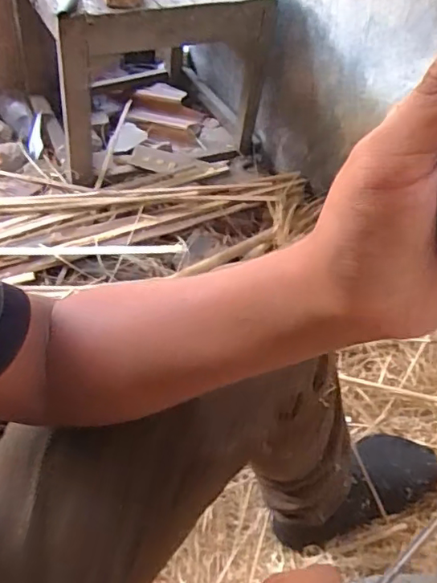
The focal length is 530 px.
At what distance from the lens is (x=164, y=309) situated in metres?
0.30

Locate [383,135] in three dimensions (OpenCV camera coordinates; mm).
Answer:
(56, -53, 175)

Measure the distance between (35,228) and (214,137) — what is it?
53.1 cm

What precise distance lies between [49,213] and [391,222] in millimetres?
970

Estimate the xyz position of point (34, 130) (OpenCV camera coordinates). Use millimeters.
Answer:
(-426, -374, 1197)

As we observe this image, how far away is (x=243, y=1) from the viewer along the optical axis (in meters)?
0.91

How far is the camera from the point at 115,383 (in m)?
0.32

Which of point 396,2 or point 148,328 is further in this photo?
point 396,2

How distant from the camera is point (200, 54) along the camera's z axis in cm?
136.8

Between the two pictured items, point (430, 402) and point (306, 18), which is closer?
point (430, 402)

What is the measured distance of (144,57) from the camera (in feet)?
4.71

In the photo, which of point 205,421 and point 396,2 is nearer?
point 205,421

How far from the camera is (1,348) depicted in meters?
0.33

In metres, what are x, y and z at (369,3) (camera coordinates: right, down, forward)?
(0.252, -0.479, 0.831)

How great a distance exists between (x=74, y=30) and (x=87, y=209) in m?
0.35

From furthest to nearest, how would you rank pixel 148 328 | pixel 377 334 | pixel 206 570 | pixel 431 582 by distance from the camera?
pixel 206 570 > pixel 431 582 > pixel 148 328 > pixel 377 334

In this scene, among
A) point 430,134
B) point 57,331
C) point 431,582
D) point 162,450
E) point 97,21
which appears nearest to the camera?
point 430,134

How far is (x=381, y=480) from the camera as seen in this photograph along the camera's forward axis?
0.75 metres

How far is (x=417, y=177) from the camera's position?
0.580 feet

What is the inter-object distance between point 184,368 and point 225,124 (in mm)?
1163

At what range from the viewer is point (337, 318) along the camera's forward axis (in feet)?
0.75

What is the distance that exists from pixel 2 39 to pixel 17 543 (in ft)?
3.53

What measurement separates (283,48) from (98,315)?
971mm
